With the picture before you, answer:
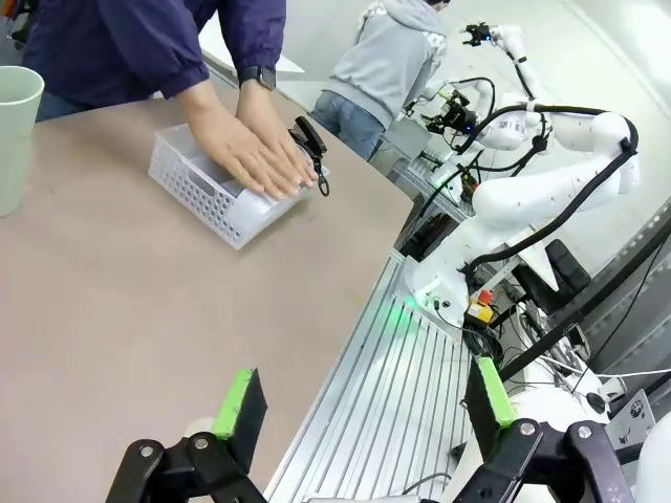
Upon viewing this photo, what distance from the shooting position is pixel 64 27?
1.457 ft

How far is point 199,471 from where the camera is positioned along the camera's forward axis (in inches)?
3.23

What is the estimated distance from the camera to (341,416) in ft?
2.006

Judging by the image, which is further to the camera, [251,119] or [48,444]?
[251,119]

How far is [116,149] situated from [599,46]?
365.3 cm

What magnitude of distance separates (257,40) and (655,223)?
383.0cm

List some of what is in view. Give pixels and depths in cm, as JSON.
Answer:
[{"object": "basket", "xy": [204, 195], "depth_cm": 51.5}]

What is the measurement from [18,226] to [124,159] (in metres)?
0.228

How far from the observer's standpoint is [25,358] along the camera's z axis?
0.261 meters

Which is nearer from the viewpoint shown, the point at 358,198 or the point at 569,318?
the point at 569,318

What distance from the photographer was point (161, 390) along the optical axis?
33.6cm

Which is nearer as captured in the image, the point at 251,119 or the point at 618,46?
the point at 251,119

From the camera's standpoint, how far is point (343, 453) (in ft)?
1.828

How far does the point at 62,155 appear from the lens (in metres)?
0.448

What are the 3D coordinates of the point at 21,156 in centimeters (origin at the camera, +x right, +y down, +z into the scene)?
(-34.1, -10.9, 30.1)

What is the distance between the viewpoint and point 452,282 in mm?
965

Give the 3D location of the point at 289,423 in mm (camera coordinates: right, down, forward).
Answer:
(-51, 185, 394)

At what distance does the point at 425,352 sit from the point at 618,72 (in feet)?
10.905
